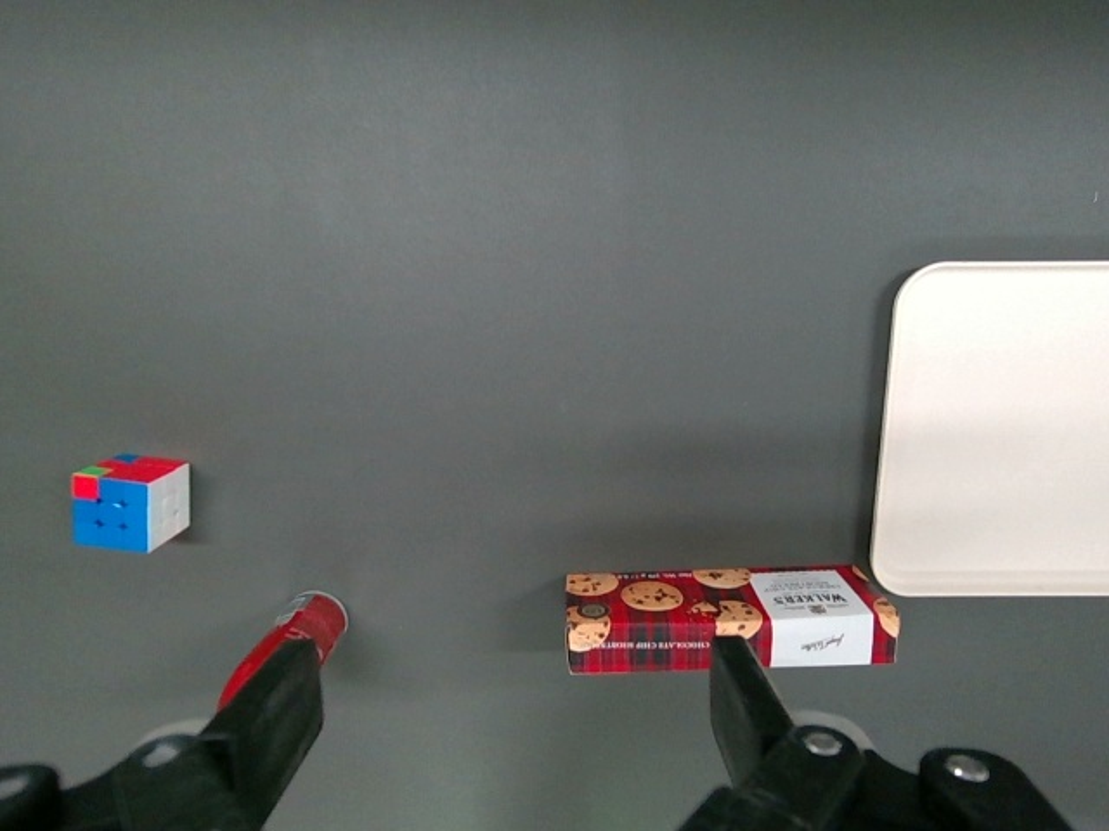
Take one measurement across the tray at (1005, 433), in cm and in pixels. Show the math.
Actual size ≈ 27.0 cm
Edges: (989, 264), (989, 596)
Apparent size = 596 − 264 = 332 px
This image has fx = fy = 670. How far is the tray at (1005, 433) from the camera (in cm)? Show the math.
Depth = focal length × actual size ÷ apparent size = 670 × 27.0 ÷ 332 = 54.5 cm
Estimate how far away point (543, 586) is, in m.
0.552
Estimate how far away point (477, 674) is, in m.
0.568
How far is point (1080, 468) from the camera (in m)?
0.532
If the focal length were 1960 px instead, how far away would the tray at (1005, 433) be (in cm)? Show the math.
Depth = focal length × actual size ÷ apparent size = 1960 × 27.0 ÷ 332 = 159.4 cm
